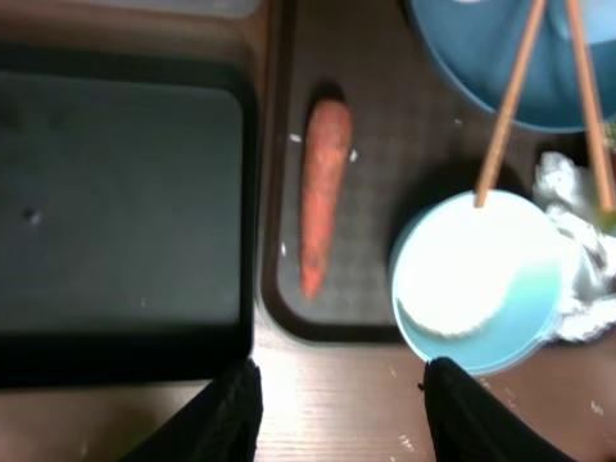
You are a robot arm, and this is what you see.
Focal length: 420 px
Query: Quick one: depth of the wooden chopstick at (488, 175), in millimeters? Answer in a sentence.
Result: In camera coordinates, the wooden chopstick at (488, 175) has a depth of 233 mm.
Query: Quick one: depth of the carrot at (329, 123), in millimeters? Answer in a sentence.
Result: In camera coordinates, the carrot at (329, 123) has a depth of 249 mm.
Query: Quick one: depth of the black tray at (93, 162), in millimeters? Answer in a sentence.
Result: In camera coordinates, the black tray at (93, 162) has a depth of 250 mm.
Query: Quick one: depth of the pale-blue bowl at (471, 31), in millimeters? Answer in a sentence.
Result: In camera coordinates, the pale-blue bowl at (471, 31) has a depth of 275 mm.
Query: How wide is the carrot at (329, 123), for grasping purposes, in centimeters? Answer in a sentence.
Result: The carrot at (329, 123) measures 2 cm across.
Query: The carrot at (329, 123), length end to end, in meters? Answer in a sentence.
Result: A ruler laid along the carrot at (329, 123) would read about 0.13 m.
